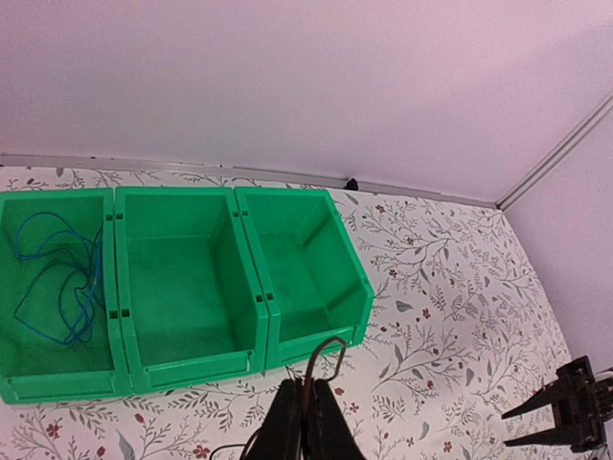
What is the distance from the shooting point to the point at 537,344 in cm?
54.2

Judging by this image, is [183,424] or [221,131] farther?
[221,131]

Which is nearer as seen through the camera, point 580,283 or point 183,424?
point 183,424

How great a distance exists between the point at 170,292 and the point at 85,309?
0.092 m

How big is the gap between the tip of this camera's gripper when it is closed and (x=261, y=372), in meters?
0.212

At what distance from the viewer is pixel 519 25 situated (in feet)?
1.158

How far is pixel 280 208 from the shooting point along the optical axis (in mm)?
376

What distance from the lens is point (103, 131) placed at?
0.357m

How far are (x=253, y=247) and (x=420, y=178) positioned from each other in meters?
0.465

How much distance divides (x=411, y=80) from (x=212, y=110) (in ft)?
0.917

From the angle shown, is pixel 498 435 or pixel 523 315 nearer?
pixel 498 435

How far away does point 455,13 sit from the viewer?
1.090 ft

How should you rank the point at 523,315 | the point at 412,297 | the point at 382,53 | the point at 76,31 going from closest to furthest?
1. the point at 76,31
2. the point at 382,53
3. the point at 412,297
4. the point at 523,315

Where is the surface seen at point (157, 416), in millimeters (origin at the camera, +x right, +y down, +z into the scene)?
(-132, 173, 242)

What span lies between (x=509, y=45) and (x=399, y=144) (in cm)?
25.6

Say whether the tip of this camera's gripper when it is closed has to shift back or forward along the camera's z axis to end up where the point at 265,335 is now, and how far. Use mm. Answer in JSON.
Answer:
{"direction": "forward", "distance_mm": 178}

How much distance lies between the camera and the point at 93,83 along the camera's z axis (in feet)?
0.975

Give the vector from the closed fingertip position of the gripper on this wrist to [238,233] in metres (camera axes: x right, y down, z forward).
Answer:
(-0.061, -0.045, 0.209)

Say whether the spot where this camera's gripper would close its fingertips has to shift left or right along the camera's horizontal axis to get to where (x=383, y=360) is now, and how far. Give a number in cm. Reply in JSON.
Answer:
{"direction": "right", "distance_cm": 10.0}

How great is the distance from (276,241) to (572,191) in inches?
31.23

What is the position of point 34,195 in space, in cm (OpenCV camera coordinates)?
(-24.1, -2.7, 22.4)

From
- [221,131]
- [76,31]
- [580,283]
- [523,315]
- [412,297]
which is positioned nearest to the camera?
[76,31]

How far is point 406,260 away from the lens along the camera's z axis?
1.658ft

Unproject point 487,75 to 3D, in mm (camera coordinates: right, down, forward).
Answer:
(297, -243, 434)

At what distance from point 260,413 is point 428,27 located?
49.0 cm

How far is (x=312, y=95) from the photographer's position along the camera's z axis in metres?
0.409

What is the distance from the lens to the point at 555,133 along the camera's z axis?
624mm
